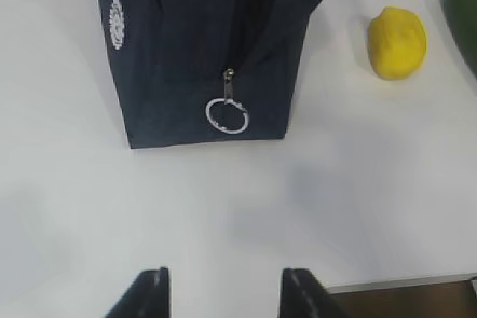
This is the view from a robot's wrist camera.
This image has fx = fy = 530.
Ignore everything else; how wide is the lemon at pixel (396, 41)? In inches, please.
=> roughly 1.9 inches
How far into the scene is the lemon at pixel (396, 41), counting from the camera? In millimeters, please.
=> roughly 449 millimeters
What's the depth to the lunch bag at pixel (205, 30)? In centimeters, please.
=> roughly 31.2 centimeters
